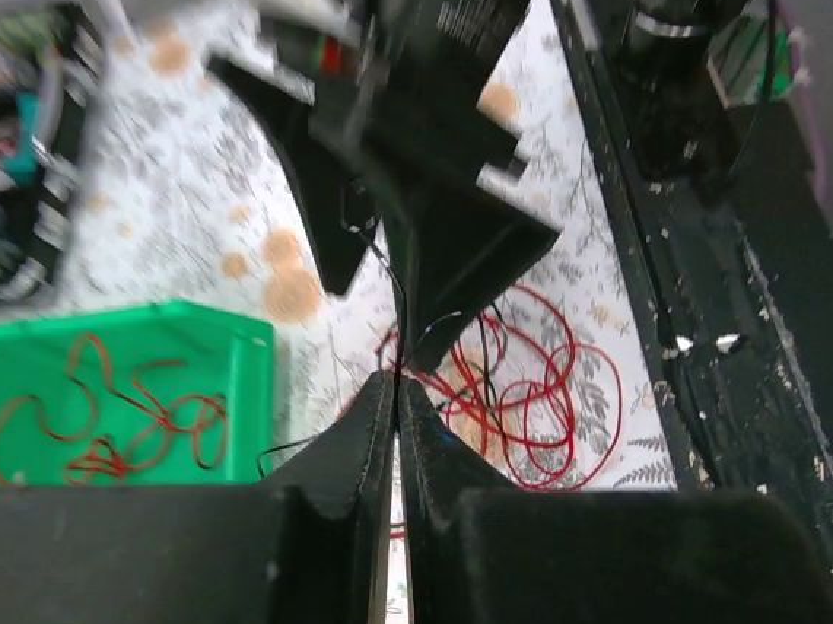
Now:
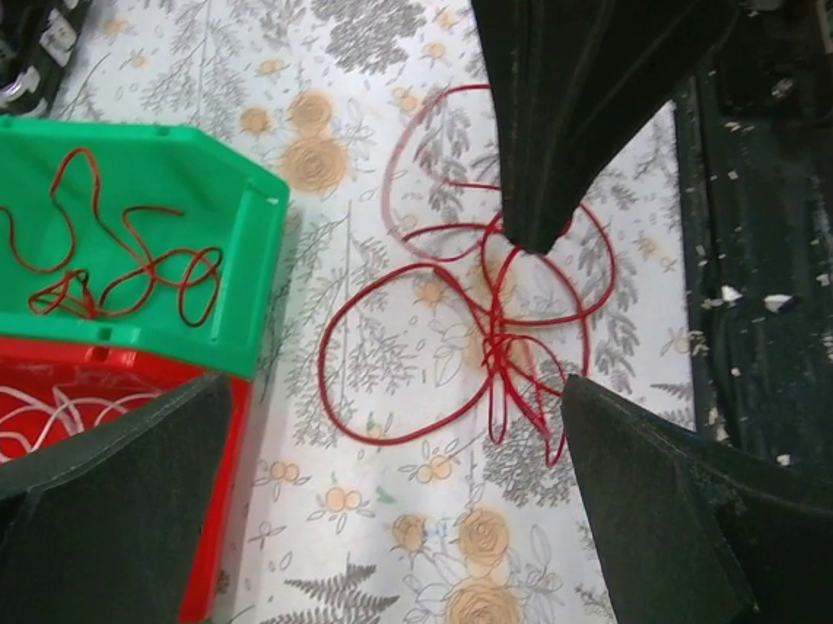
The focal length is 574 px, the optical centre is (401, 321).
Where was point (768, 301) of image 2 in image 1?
[718, 343]
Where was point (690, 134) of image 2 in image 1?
[621, 201]
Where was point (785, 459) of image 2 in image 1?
[764, 489]
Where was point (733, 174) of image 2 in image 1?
[664, 232]
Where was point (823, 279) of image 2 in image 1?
[764, 314]
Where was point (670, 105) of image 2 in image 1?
[595, 181]
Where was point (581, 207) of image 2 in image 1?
[529, 294]
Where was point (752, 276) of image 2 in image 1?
[700, 322]
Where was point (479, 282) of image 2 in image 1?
[456, 376]
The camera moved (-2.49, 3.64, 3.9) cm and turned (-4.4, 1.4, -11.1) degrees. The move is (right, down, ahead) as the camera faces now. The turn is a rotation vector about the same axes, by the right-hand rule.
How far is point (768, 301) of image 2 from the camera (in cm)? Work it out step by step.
Match in image 1: (718, 343)
Lens distortion: small
With the camera's turn undone = (718, 343) rotated by (4.4, -1.4, 11.1) degrees = (693, 357)
Parallax in x = 693 - 768 = -75 px
Pixels from centre = 693 - 401 = 292 px
Depth = (focal length * move right - pixels from centre * move ahead) / parallax = (574 * (-2.49) - 292 * 3.9) / (-75) = (-1429.26 - 1138.8) / (-75) = -2568.06 / (-75) = 34.2 cm
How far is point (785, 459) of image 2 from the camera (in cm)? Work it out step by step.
Match in image 1: (764, 489)
Lens distortion: small
With the camera's turn undone = (764, 489) rotated by (4.4, -1.4, 11.1) degrees = (703, 503)
Parallax in x = 703 - 785 = -82 px
Pixels from centre = 703 - 401 = 302 px
Depth = (focal length * move right - pixels from centre * move ahead) / parallax = (574 * (-2.49) - 302 * 3.9) / (-82) = (-1429.26 - 1177.8) / (-82) = -2607.06 / (-82) = 31.8 cm
